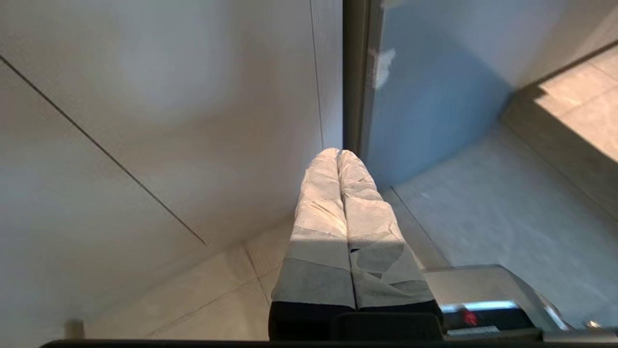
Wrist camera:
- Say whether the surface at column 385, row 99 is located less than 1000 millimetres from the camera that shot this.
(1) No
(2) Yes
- (2) Yes
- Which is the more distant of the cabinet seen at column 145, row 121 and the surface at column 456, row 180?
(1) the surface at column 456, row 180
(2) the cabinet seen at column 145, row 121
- (1) the surface at column 456, row 180
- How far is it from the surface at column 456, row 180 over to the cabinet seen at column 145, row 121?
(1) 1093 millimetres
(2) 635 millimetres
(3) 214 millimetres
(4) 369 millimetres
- (1) 1093 millimetres
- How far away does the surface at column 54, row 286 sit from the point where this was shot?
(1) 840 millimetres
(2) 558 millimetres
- (1) 840 millimetres
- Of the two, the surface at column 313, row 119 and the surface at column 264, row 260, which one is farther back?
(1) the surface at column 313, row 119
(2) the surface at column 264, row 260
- (2) the surface at column 264, row 260
